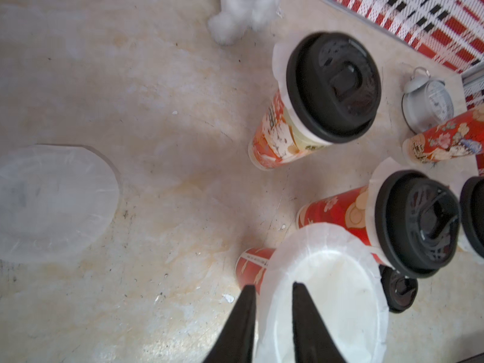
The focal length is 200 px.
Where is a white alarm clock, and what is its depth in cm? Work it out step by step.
Position in the image: (427, 103)
Edge pixels: (402, 107), (446, 88)
Span in the image = √((446 − 402)² + (107 − 88)²) = 48 px
True span ≈ 11.3 cm
Depth = focal length × true span / span in the image = 200 × 11.3 / 48 = 47.1 cm
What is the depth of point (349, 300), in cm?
14.3
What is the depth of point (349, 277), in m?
0.14
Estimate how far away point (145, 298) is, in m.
0.24
